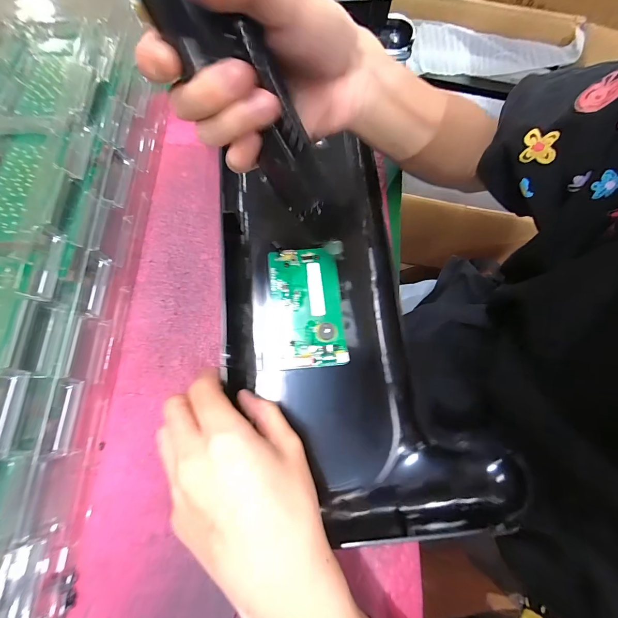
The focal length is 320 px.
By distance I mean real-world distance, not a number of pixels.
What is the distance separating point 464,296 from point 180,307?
1.193ft

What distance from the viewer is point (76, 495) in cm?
23.8

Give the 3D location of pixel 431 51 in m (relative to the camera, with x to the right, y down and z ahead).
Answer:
(0.284, -0.597, 0.733)

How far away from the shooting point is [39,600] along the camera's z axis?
0.705 ft

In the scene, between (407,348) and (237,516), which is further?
(407,348)

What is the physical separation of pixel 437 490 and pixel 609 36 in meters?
1.053

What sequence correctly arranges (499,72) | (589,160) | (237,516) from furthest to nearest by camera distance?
(499,72), (589,160), (237,516)

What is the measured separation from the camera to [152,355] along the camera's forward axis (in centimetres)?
27.3

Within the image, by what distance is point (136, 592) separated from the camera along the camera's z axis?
0.224 metres

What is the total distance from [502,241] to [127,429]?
742 mm

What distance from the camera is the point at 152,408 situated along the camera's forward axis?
0.259 metres

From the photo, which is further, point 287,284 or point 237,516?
point 287,284

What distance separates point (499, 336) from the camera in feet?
1.221

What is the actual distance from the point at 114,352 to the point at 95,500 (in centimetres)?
11.4

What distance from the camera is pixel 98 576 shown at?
23.0cm

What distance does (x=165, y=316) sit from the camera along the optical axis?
28.3 centimetres

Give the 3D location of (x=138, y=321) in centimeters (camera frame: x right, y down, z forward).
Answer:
(-15.2, 1.1, 28.0)

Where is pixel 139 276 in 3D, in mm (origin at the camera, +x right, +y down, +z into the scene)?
(-158, -30, 294)

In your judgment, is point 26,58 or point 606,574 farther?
point 26,58

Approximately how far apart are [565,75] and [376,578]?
440 mm

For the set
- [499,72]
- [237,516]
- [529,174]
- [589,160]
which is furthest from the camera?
[499,72]

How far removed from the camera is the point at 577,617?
212mm
